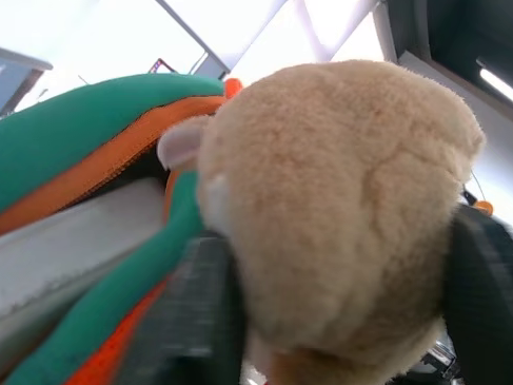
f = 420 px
How wide is the bear, so I know how far to open the claw, in inches? 2.1
